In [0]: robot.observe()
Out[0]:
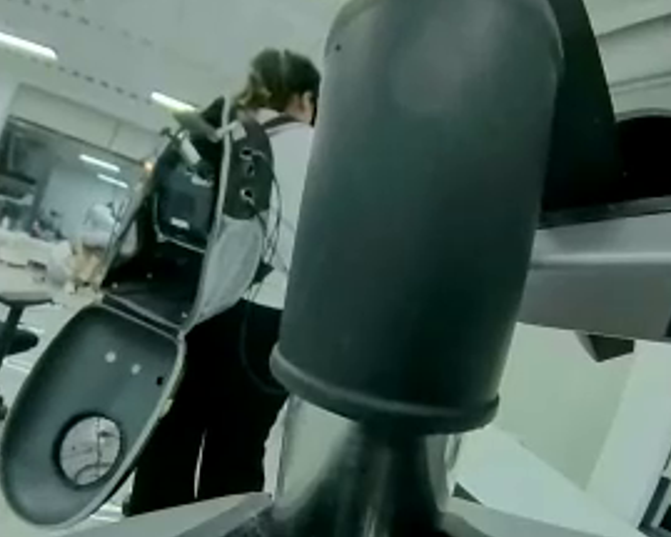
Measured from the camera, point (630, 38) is 1.60 meters away.
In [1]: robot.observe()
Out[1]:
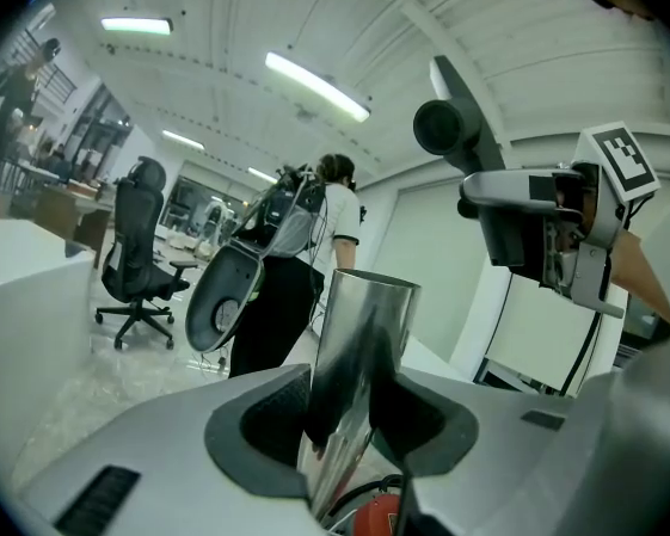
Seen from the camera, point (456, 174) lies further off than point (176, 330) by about 0.70 meters.
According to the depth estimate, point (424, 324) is 1.71 meters from the camera.
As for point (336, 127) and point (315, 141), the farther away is point (315, 141).
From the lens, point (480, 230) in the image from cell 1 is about 1.51 meters away.
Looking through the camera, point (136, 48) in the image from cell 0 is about 3.65 meters away.
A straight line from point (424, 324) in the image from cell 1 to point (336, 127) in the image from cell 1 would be 2.87 meters long.
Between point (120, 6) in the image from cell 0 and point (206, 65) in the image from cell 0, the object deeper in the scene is point (206, 65) in the image from cell 0.
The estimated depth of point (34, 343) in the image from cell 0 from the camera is 1.15 meters.
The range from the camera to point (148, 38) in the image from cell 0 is 3.43 meters.
